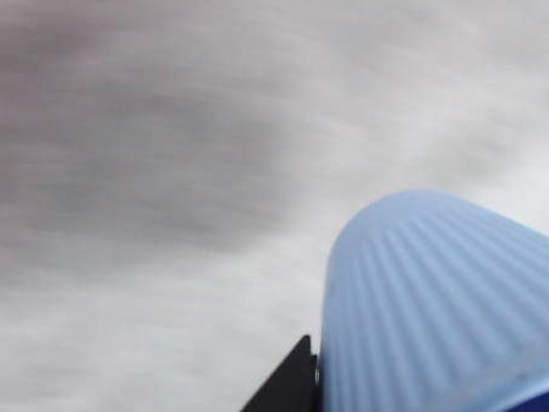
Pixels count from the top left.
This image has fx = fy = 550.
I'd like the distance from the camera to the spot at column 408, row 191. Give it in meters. roughly 0.263m
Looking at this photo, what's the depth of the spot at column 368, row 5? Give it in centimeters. roughly 23.6cm
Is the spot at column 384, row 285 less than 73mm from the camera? nope
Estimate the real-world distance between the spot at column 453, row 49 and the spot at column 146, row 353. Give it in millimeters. roughly 195mm
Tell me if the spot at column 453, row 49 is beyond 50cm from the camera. nope
